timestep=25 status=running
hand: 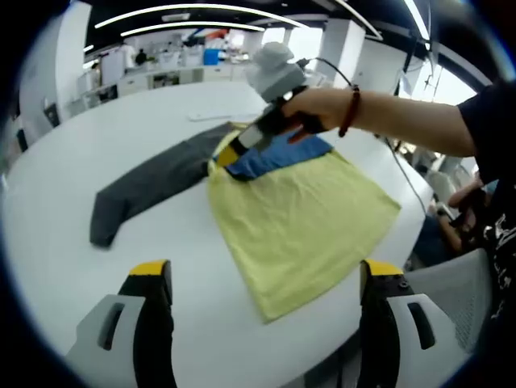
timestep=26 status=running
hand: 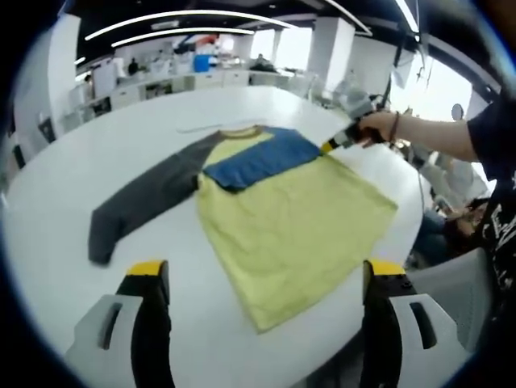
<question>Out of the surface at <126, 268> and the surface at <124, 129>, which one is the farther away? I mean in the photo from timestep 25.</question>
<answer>surface at <124, 129></answer>
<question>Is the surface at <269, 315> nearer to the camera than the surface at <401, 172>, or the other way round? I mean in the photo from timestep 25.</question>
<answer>surface at <269, 315></answer>
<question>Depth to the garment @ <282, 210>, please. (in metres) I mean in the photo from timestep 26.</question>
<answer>0.269</answer>
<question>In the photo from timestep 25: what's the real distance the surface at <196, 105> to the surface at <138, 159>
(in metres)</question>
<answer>0.334</answer>
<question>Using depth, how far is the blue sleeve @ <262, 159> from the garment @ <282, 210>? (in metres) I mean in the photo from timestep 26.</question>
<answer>0.138</answer>
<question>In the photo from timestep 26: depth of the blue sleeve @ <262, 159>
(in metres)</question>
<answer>0.360</answer>
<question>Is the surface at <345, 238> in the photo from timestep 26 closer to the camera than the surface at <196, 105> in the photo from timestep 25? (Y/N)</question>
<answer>Y</answer>
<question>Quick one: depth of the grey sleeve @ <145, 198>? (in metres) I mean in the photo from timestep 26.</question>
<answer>0.243</answer>
